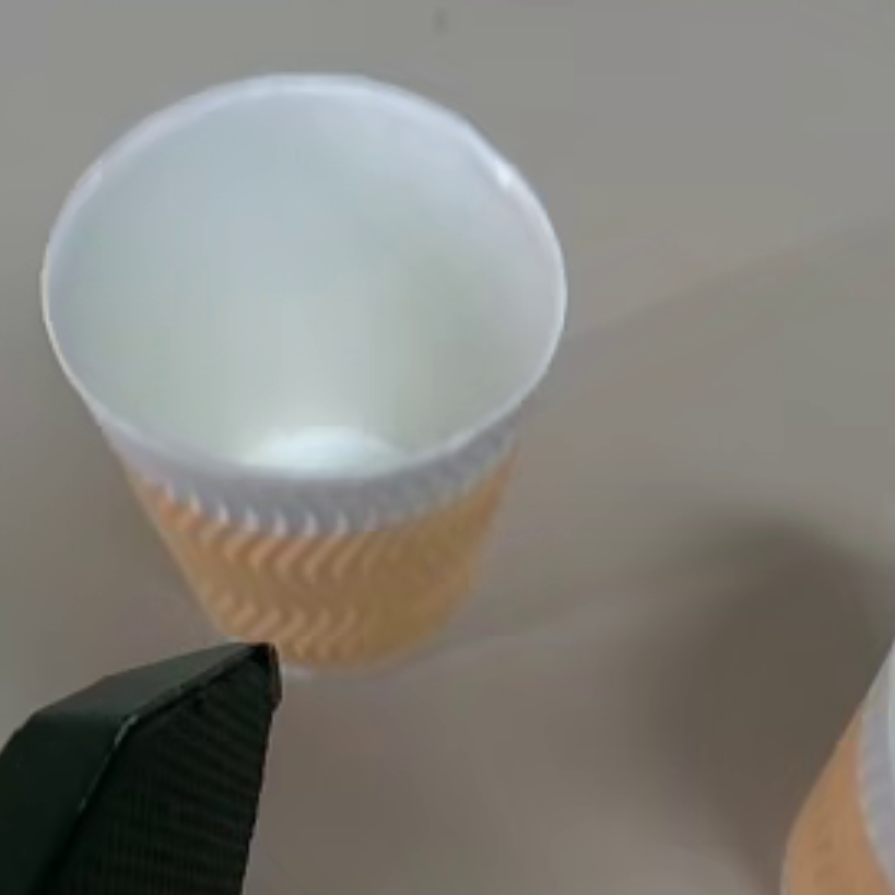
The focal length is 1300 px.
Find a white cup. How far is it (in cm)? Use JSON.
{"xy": [306, 286], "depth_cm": 22.9}
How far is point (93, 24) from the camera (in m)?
0.31
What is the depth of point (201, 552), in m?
0.20
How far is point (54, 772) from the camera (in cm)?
7.2
